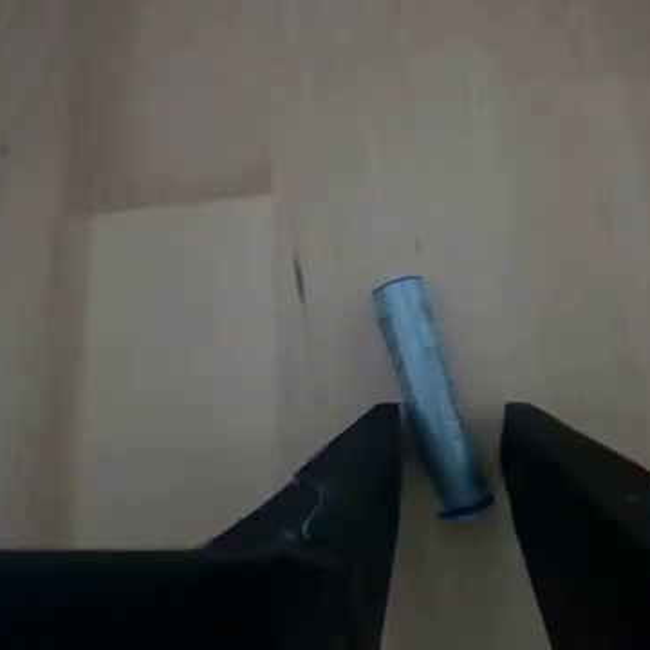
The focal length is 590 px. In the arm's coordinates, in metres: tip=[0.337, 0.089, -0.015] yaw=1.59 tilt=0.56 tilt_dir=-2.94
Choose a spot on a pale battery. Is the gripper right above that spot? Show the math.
Pale battery: at (428, 392)
Going straight down, the gripper lands at: (447, 429)
Error right in the image ≈ -0.003 m
Error up in the image ≈ 0.006 m
Image right, in the arm's axes = (cos(yaw), sin(yaw)) = (cos(1.59), sin(1.59)) = (-0.019, 1.000)
Image up, in the arm's axes = (-sin(yaw), cos(yaw)) = (-1.000, -0.019)
Move = error right × image right + error up × image up = -0.003 × (-0.019, 1.000) + 0.006 × (-1.000, -0.019) = (-0.006, -0.003) m
Goal = tip + move = (0.337, 0.089) + (-0.006, -0.003) = (0.331, 0.086) m
Distance to move = √((-0.006)² + (-0.003)²) = 0.007 m
Lined up (within 0.02 m)? 0.007 < 0.02, so yes
